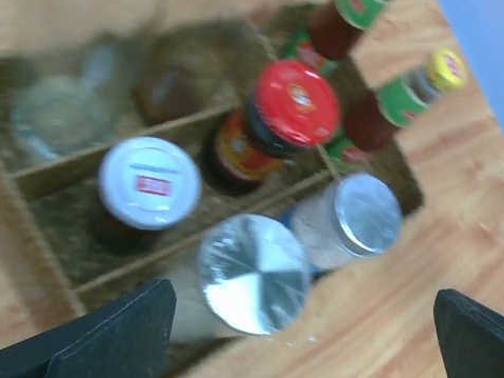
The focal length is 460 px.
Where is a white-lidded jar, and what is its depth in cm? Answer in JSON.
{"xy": [148, 177], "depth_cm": 29.4}
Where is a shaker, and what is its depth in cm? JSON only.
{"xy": [343, 222], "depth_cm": 30.1}
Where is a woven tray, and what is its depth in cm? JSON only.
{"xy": [43, 193], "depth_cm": 34.1}
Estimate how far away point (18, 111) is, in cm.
31.6
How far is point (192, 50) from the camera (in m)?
0.375
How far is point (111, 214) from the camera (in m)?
0.290
